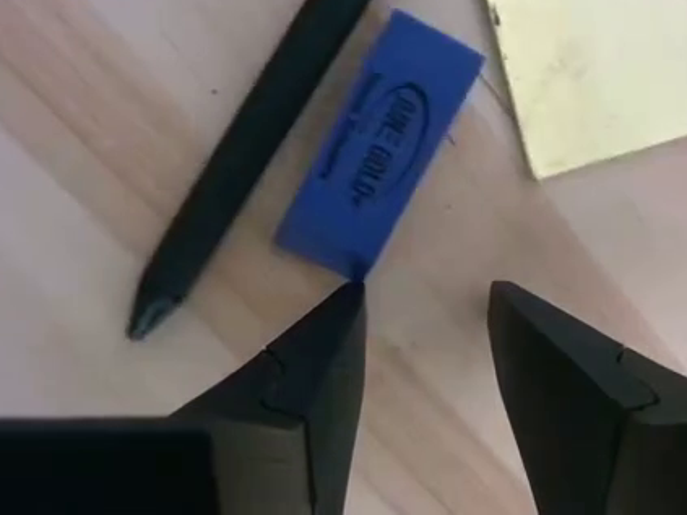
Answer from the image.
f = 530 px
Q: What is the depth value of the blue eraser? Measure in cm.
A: 9.4 centimeters
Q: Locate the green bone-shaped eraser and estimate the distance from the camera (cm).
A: No green bone-shaped eraser in view, so I can't say.
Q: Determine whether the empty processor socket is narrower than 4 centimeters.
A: No empty processor socket in view, so I can't say.
